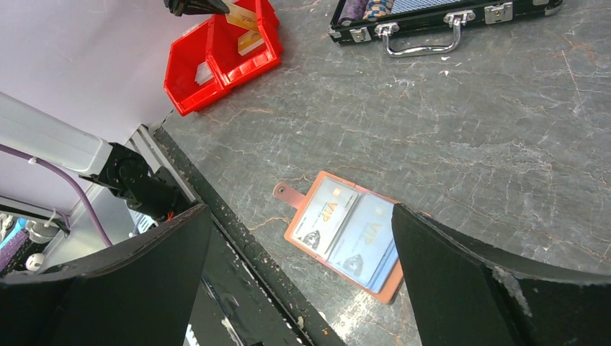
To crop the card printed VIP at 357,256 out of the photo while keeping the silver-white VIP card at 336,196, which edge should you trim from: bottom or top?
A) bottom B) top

A

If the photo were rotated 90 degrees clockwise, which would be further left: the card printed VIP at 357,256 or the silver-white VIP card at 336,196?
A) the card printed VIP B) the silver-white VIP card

A

